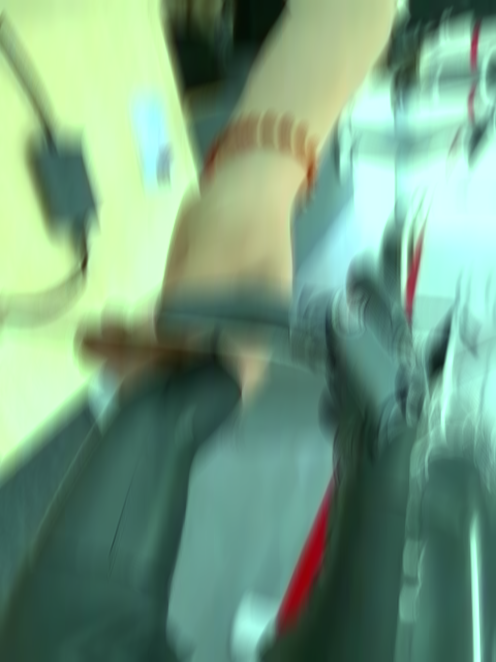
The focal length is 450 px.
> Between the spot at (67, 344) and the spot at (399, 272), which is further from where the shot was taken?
The spot at (399, 272), by depth.
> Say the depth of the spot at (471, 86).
It's 1.50 m away.
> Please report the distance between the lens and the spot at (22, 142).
I'd say 0.38 m.
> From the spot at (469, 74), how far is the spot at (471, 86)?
That's roughly 0.03 m.
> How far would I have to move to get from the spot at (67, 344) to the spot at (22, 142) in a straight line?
0.18 m
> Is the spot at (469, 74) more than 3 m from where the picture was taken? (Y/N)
N.
